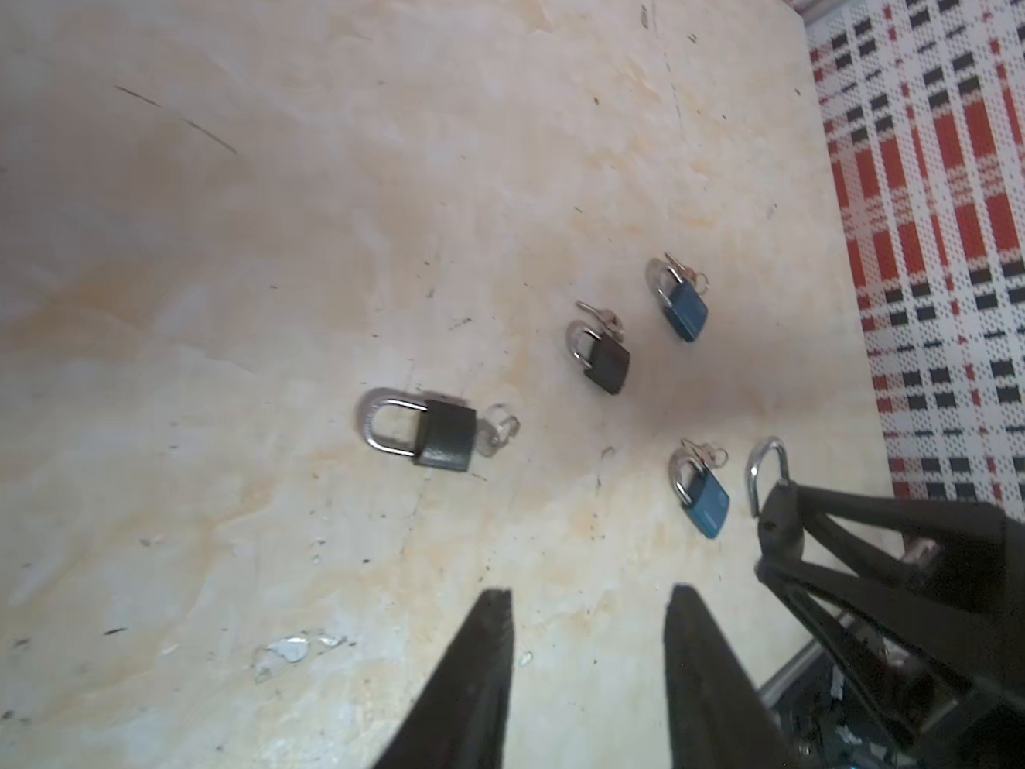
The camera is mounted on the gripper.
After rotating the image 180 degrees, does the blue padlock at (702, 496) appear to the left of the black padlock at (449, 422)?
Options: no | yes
yes
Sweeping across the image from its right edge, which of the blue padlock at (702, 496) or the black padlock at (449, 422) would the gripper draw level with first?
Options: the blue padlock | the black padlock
the blue padlock
